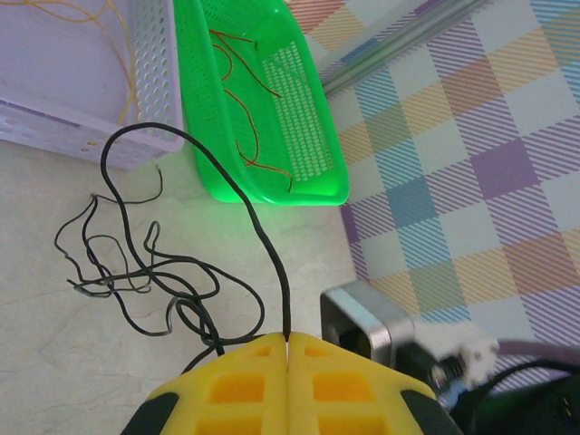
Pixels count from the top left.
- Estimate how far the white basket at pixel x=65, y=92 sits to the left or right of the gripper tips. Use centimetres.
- 21.7 centimetres left
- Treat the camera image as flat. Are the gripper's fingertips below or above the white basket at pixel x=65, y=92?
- below
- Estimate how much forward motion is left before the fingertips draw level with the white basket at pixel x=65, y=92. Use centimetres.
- 30.1 centimetres
